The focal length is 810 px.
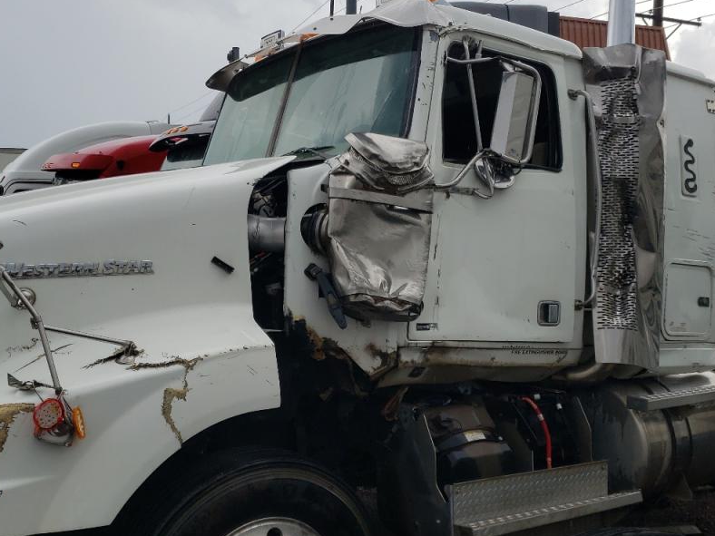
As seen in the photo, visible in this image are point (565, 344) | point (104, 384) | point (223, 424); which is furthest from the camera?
point (565, 344)

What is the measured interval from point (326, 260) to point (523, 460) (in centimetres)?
147

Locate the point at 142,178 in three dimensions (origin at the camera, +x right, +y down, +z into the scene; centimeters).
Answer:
(-95, -40, 359)

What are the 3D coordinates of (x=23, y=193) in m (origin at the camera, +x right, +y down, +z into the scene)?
(-1.46, -0.32, 3.51)

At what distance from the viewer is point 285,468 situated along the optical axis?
3.07 meters

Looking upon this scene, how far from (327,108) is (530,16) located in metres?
1.60

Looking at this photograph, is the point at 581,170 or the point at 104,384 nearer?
the point at 104,384

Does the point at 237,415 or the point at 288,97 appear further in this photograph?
the point at 288,97

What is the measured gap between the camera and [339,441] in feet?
12.9

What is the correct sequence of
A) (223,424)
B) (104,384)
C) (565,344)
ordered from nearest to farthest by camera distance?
1. (104,384)
2. (223,424)
3. (565,344)

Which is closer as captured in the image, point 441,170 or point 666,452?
point 441,170

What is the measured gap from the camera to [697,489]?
4920 mm

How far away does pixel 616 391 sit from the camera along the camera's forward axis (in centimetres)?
445

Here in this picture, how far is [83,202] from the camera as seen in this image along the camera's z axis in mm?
3152

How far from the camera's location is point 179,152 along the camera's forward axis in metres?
7.61

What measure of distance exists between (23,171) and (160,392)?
8328 millimetres

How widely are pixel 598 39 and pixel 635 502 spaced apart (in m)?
4.41

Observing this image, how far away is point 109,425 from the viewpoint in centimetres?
274

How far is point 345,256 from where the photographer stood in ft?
10.8

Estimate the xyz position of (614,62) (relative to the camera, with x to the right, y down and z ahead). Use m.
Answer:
(1.35, -1.08, 4.31)

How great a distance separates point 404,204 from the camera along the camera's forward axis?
345 cm

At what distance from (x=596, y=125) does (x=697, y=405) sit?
1.76 m

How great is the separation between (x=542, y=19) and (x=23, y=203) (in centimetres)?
316
